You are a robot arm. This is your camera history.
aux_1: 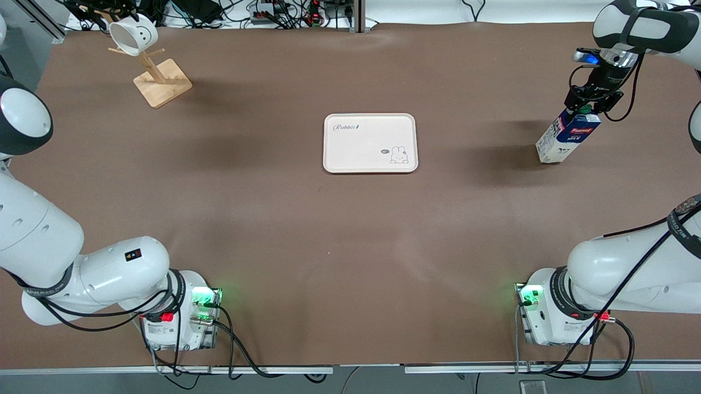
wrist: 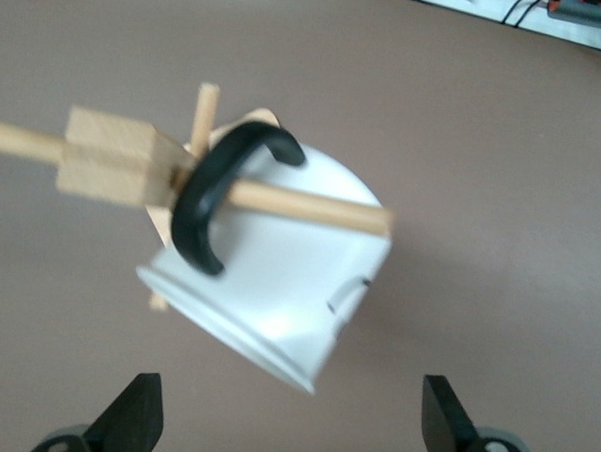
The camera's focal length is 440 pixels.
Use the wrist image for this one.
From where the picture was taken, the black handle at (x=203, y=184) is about 15cm away.
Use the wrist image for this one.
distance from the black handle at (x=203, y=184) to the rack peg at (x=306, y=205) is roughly 4cm
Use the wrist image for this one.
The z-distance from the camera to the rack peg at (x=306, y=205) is 16cm.
